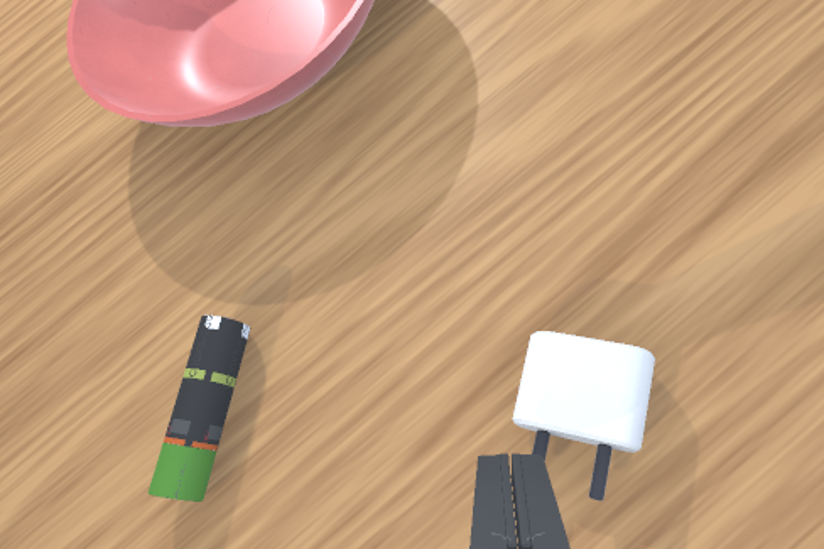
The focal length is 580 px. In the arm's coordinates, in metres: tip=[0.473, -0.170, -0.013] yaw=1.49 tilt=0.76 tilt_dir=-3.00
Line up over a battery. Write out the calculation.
Battery: pixel (200, 409)
Going straight down, the gripper lands at: (524, 472)
Error right in the image ≈ -0.111 m
Error up in the image ≈ 0.023 m
Image right, in the arm's axes = (cos(yaw), sin(yaw)) = (cos(1.49), sin(1.49)) = (0.081, 0.997)
Image up, in the arm's axes = (-sin(yaw), cos(yaw)) = (-0.997, 0.081)
Move = error right × image right + error up × image up = -0.111 × (0.081, 0.997) + 0.023 × (-0.997, 0.081) = (-0.032, -0.109) m
Target = tip + move = (0.473, -0.170) + (-0.032, -0.109) = (0.441, -0.279) m
Distance to move = √((-0.032)² + (-0.109)²) = 0.114 m
Lined up to begin with (within 0.02 m)? 0.114 ≥ 0.02, so no
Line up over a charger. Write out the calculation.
Charger: pixel (585, 396)
Going straight down, the gripper lands at: (524, 472)
Error right in the image ≈ 0.022 m
Error up in the image ≈ 0.021 m
Image right, in the arm's axes = (cos(yaw), sin(yaw)) = (cos(1.49), sin(1.49)) = (0.081, 0.997)
Image up, in the arm's axes = (-sin(yaw), cos(yaw)) = (-0.997, 0.081)
Move = error right × image right + error up × image up = 0.022 × (0.081, 0.997) + 0.021 × (-0.997, 0.081) = (-0.019, 0.024) m
Target = tip + move = (0.473, -0.170) + (-0.019, 0.024) = (0.454, -0.146) m
Distance to move = √((-0.019)² + 0.024²) = 0.031 m
Lined up to begin with (within 0.02 m)? 0.031 ≥ 0.02, so no
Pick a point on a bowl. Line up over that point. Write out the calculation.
Bowl: pixel (206, 54)
Going straight down, the gripper lands at: (524, 472)
Error right in the image ≈ -0.147 m
Error up in the image ≈ 0.200 m
Image right, in the arm's axes = (cos(yaw), sin(yaw)) = (cos(1.49), sin(1.49)) = (0.081, 0.997)
Image up, in the arm's axes = (-sin(yaw), cos(yaw)) = (-0.997, 0.081)
Move = error right × image right + error up × image up = -0.147 × (0.081, 0.997) + 0.200 × (-0.997, 0.081) = (-0.211, -0.130) m
Target = tip + move = (0.473, -0.170) + (-0.211, -0.130) = (0.262, -0.300) m
Distance to move = √((-0.211)² + (-0.130)²) = 0.248 m
Lined up to begin with (within 0.02 m)? 0.248 ≥ 0.02, so no
